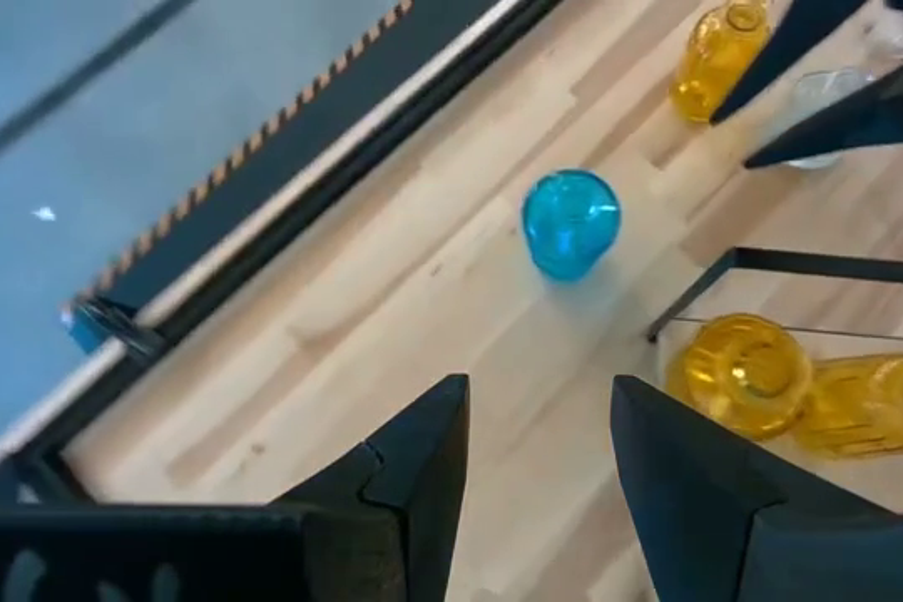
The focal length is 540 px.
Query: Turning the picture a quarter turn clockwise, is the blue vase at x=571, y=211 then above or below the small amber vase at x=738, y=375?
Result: Above.
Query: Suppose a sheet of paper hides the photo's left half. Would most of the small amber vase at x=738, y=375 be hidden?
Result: No.
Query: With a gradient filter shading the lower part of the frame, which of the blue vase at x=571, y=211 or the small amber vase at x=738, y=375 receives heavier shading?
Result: The small amber vase.
